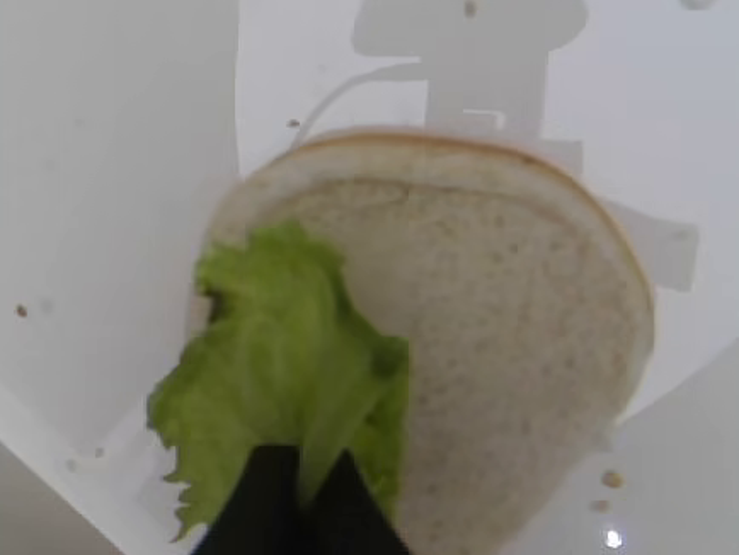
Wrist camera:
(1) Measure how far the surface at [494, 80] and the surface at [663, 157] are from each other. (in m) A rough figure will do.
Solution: About 0.03 m
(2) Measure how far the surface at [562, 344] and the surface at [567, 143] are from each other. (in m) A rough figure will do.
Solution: About 0.04 m
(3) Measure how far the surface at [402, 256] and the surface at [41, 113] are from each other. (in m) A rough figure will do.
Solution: About 0.08 m
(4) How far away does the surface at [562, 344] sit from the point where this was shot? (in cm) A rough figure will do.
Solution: About 16 cm
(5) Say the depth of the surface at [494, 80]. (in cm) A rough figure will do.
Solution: About 16 cm
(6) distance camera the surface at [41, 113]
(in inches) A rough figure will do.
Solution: About 7 in
